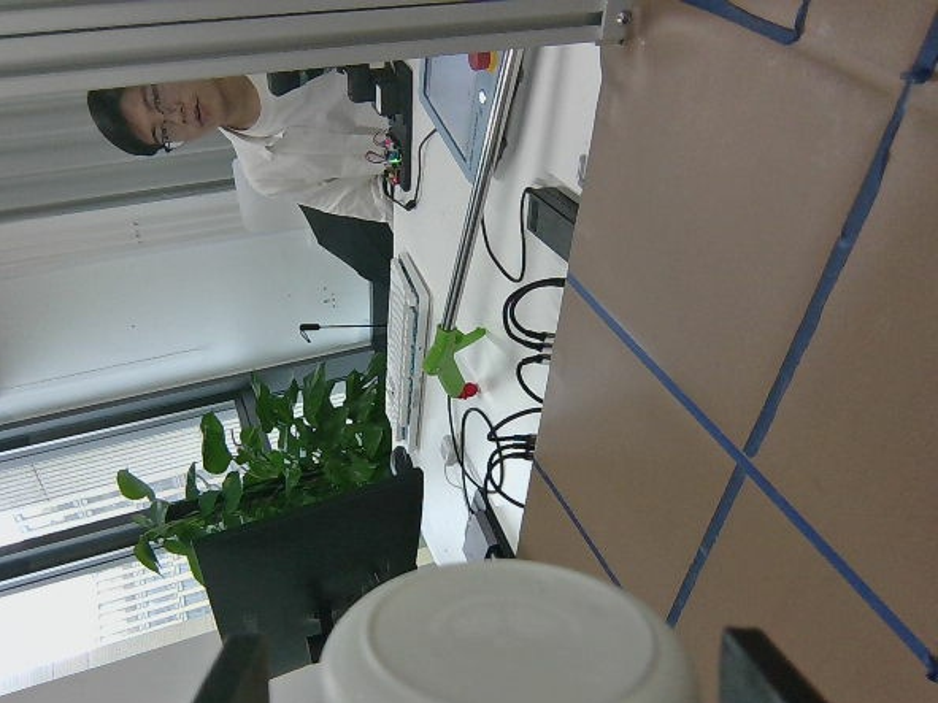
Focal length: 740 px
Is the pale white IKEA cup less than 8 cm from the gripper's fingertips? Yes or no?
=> yes
